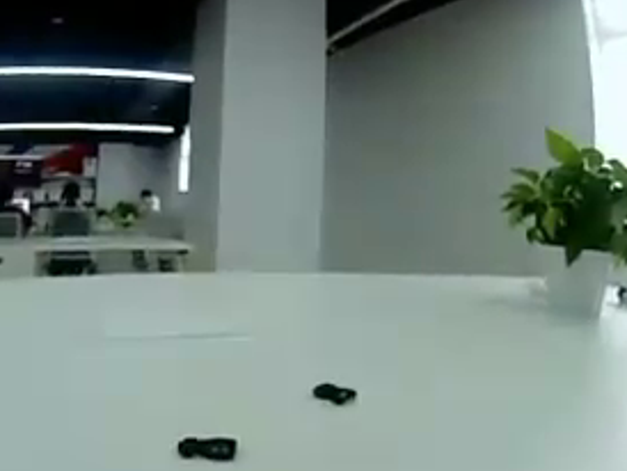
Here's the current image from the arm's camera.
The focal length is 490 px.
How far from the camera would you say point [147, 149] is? Point [147, 149] lies at roughly 507.8cm from the camera.
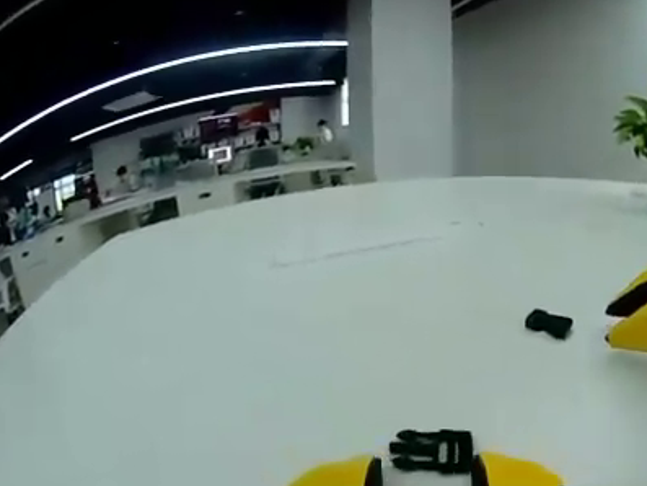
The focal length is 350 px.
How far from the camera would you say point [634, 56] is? Point [634, 56] lies at roughly 131.7cm from the camera.
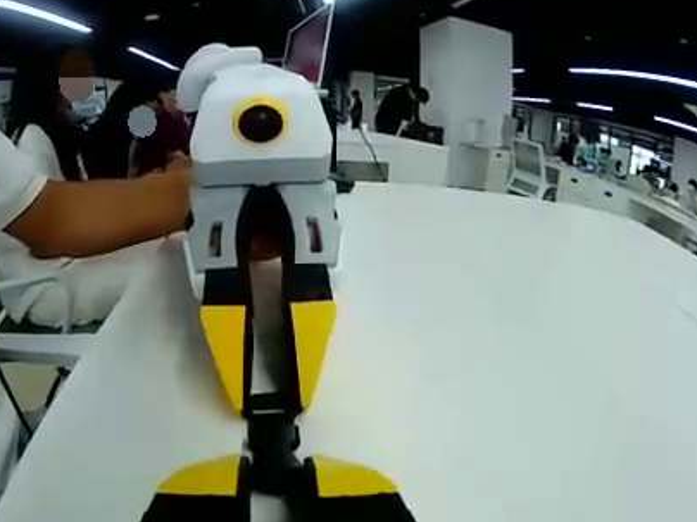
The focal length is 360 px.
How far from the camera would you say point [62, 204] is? Point [62, 204] lies at roughly 29.4cm from the camera.
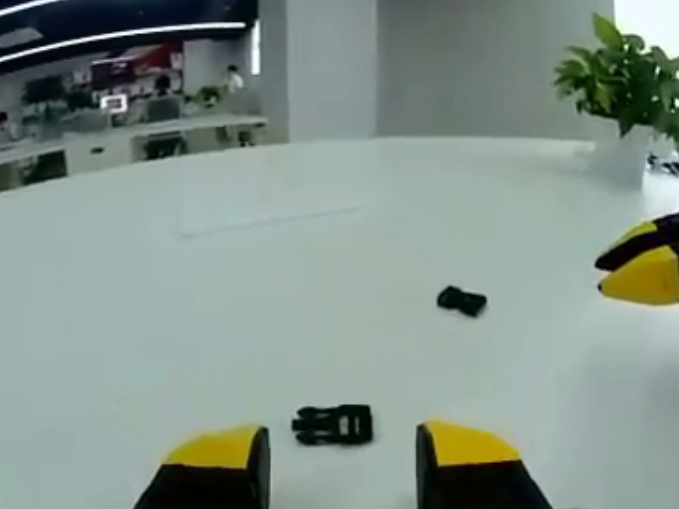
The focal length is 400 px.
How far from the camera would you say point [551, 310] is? Point [551, 310] lies at roughly 21.8cm from the camera.
